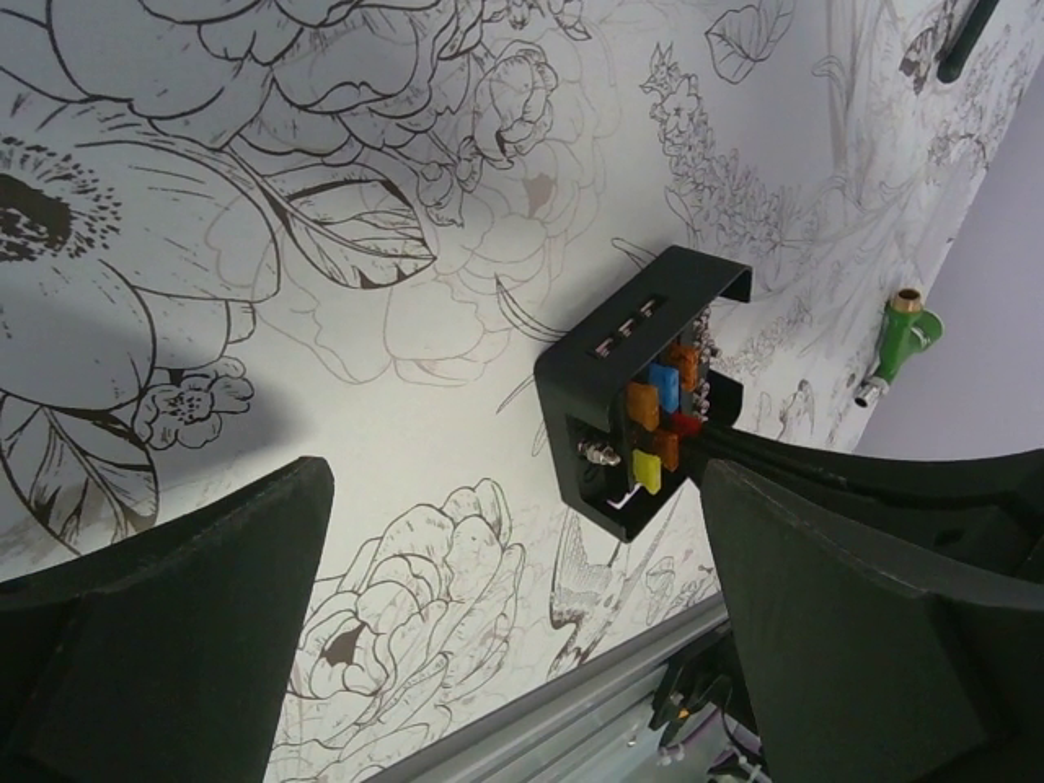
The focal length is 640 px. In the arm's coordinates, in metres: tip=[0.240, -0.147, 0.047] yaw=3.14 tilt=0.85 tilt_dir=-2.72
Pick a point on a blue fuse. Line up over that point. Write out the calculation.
Blue fuse: pixel (664, 379)
Spot straight below the gripper: (384, 399)
Error right in the picture ≈ 0.095 m
Error up in the picture ≈ -0.022 m (as if seen from straight overhead; perspective puts the point's pixel above the landing spot)
Picture right, in the arm's axes = (cos(yaw), sin(yaw)) = (cos(3.14), sin(3.14)) = (-1.000, 0.002)
Picture up, in the arm's axes = (-sin(yaw), cos(yaw)) = (-0.002, -1.000)
Move = error right · picture right + error up · picture up = 0.095 · (-1.000, 0.002) + (-0.022) · (-0.002, -1.000) = (-0.095, 0.022) m
New position = tip + move = (0.240, -0.147) + (-0.095, 0.022) = (0.145, -0.125) m
Length of the move = √((-0.095)² + 0.022²) = 0.098 m
Lined up to begin with (within 0.02 m)? 0.098 ≥ 0.02, so no
